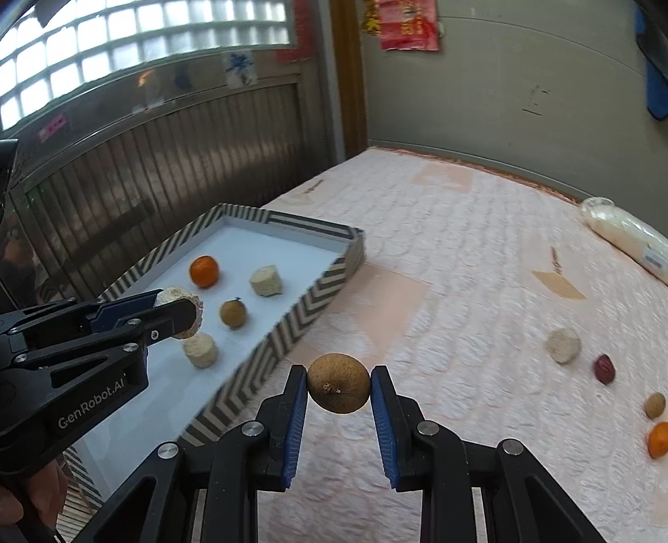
Of the pale chunk at x=562, y=344 and the brown round fruit at x=339, y=389, which one is farther from the camera? -> My answer is the pale chunk.
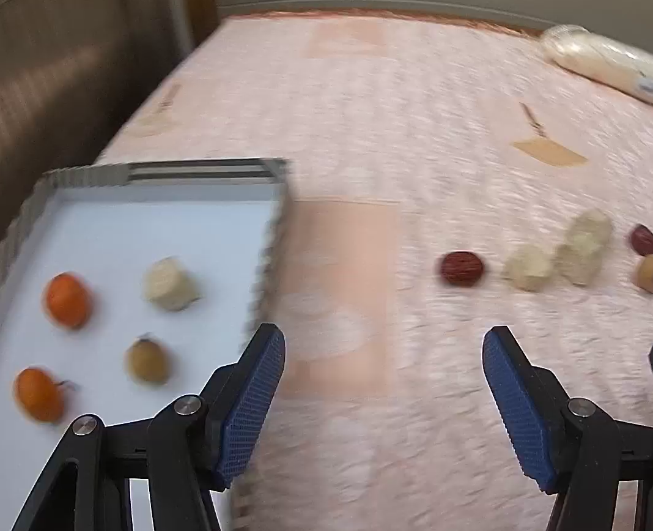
Of the pale chunk at x=170, y=284 and the surface at x=246, y=206, which one is farther from the camera? -> My answer is the surface at x=246, y=206.
